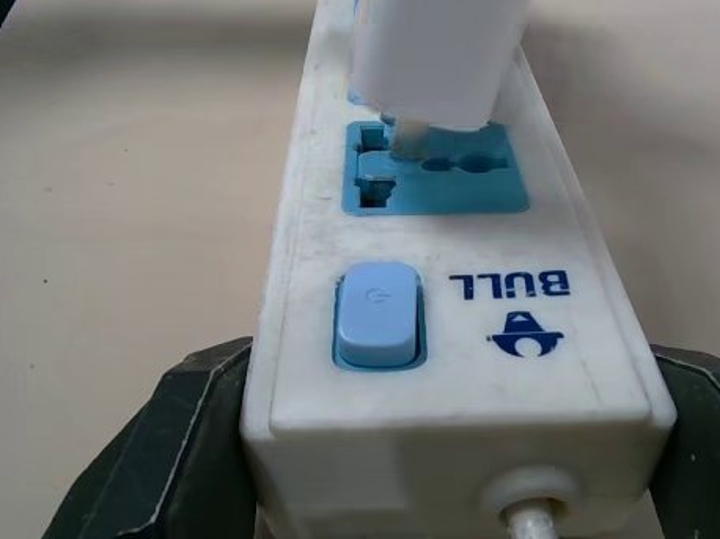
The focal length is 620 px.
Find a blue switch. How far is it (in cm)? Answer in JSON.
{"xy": [378, 296], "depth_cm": 8.3}
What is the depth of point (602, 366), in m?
0.079
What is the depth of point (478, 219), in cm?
10.0
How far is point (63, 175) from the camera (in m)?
0.159
